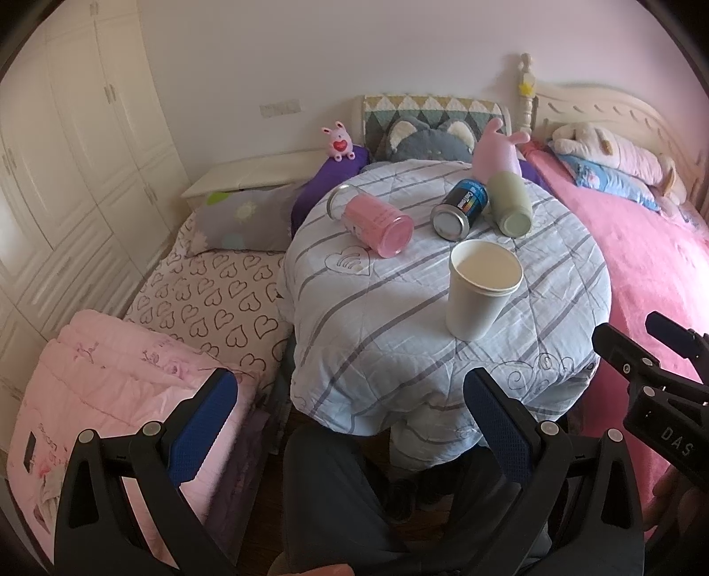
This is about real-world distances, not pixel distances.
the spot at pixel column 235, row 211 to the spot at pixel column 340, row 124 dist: 60.1cm
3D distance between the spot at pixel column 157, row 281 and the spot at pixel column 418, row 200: 125.2cm
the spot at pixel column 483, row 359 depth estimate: 25.9cm
